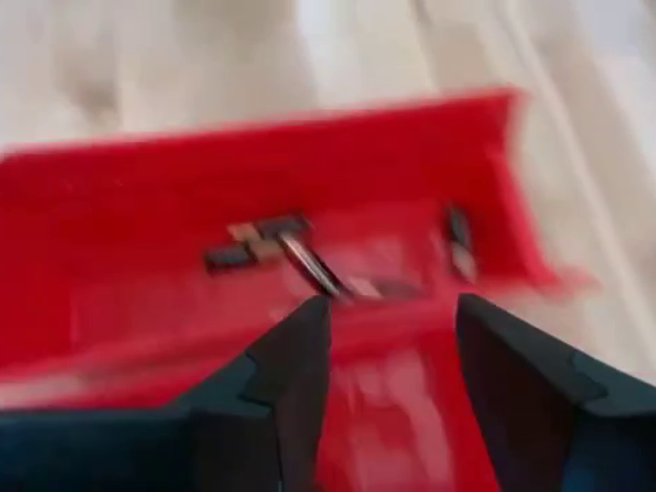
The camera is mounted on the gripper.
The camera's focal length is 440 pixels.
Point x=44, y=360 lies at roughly 24.6 centimeters from the camera.
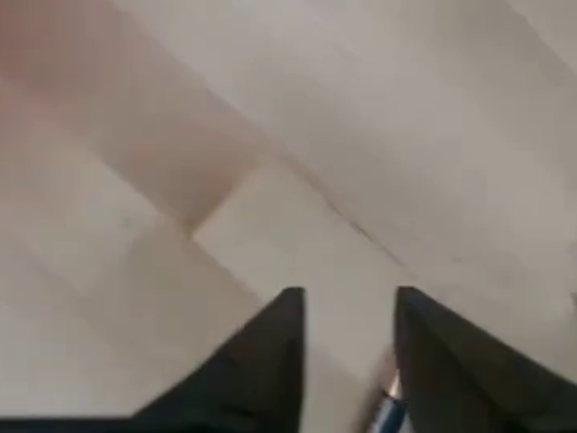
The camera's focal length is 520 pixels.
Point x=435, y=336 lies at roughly 8.1 centimeters from the camera.
